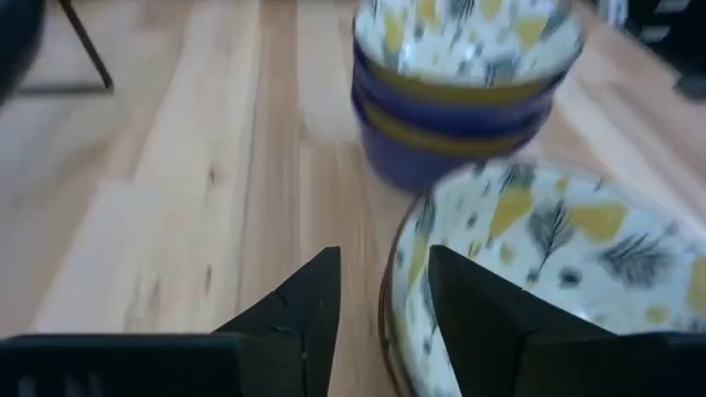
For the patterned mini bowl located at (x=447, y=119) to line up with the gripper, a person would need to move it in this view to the left.
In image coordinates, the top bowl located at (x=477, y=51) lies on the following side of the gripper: right.
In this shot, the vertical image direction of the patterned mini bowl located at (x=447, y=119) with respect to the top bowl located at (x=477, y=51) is down.
